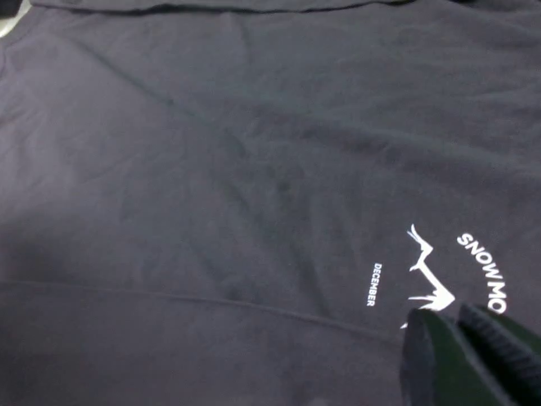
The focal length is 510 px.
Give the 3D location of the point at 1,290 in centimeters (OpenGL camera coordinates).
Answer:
(-20.0, -6.5, -37.8)

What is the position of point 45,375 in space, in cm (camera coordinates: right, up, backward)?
(-14.7, -11.3, -33.1)

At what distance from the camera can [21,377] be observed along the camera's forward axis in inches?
13.17

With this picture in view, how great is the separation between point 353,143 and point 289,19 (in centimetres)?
15.8

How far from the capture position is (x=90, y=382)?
0.322m

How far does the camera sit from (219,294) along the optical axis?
13.10 inches

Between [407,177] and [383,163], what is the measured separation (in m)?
0.020

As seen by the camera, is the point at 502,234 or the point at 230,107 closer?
the point at 502,234

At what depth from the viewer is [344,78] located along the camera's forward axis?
1.337ft

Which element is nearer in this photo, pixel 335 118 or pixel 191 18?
pixel 335 118

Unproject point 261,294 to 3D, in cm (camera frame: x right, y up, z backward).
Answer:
(-0.6, -5.9, -32.5)

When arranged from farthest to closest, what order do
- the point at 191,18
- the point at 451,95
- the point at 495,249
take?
the point at 191,18 → the point at 451,95 → the point at 495,249

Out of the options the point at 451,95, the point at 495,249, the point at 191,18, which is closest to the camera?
the point at 495,249

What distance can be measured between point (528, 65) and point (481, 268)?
16.4 cm

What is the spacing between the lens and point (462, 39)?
1.309 feet

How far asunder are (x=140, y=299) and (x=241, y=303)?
0.240ft

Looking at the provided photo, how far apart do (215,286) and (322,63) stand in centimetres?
20.5

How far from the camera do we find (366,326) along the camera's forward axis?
0.299 m

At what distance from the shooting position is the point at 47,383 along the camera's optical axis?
0.328 meters

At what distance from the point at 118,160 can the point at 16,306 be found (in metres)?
0.134

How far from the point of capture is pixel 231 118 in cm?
41.2

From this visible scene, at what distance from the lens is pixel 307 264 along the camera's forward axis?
0.329m

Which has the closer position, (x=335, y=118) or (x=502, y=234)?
(x=502, y=234)
